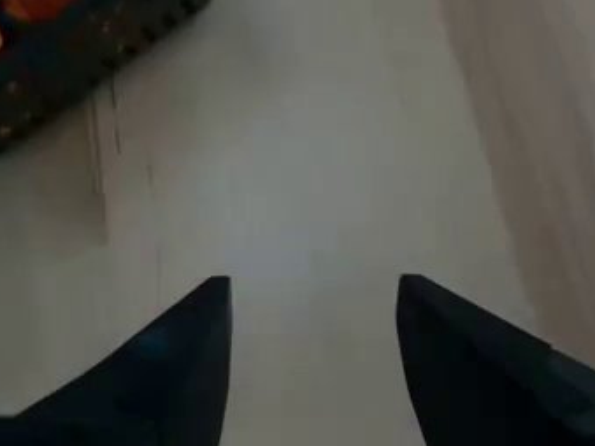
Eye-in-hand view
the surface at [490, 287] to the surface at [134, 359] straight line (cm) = 10.7
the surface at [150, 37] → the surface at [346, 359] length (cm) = 10.7
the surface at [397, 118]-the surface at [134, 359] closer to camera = surface at [134, 359]
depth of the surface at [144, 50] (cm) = 16.7
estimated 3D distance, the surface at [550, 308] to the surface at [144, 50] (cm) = 13.4
